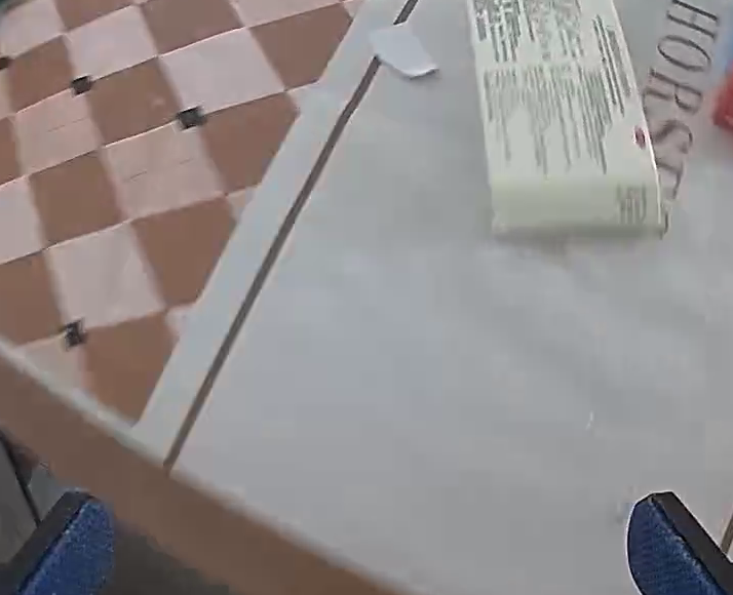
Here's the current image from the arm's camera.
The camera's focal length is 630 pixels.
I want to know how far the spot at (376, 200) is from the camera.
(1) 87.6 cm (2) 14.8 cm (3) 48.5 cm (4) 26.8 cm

(4)

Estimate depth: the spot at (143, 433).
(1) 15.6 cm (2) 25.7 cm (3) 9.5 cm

(2)

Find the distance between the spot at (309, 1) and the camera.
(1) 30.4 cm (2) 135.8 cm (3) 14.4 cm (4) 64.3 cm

(1)

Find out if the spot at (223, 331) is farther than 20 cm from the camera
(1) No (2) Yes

(2)

